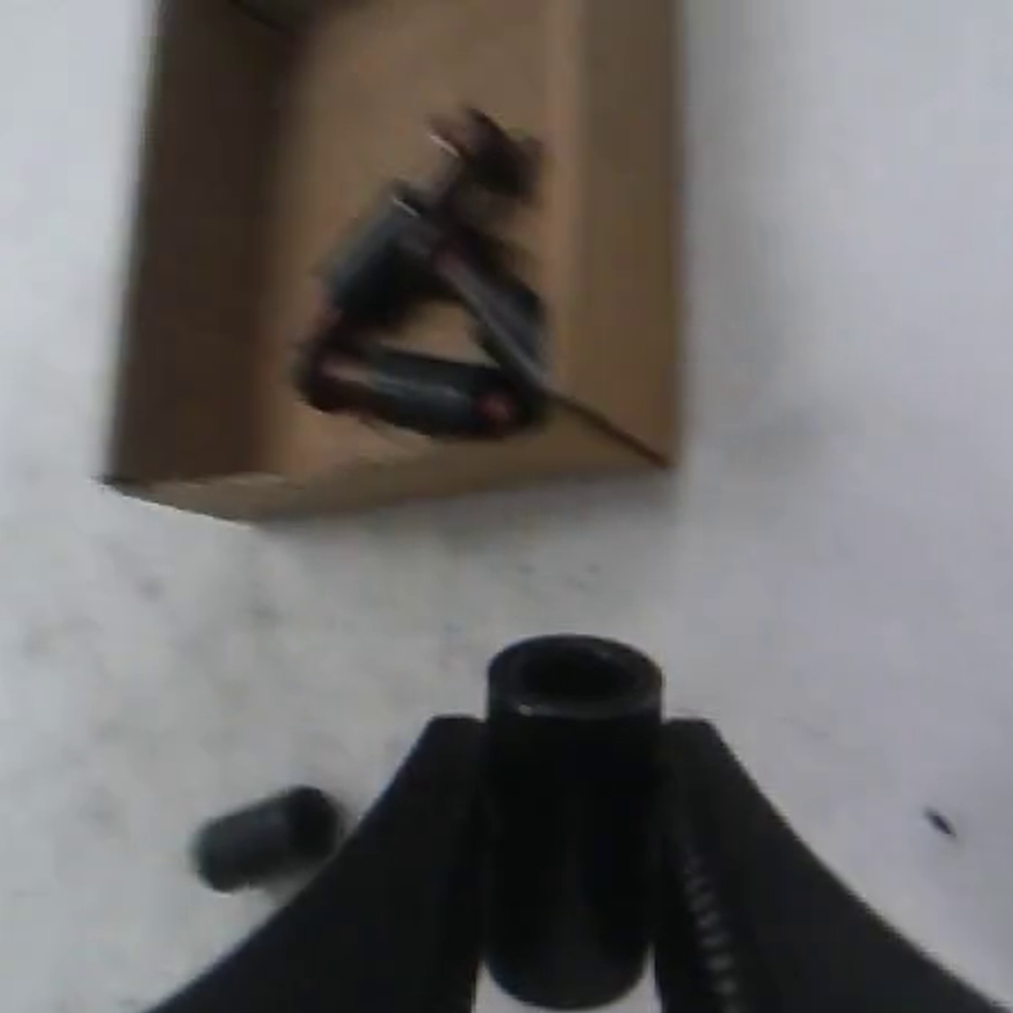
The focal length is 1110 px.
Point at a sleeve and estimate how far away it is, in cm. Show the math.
Position in the image: (569, 794)
Edges: (574, 635), (574, 1009)
Span in the image = 1009 - 635 = 374 px
Actual span: about 3.6 cm
Distance from the camera = focal length * actual span / span in the image = 1110 * 3.6 / 374 = 10.7 cm
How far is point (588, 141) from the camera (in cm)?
21.9
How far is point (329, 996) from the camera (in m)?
0.069
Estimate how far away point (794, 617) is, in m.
0.208
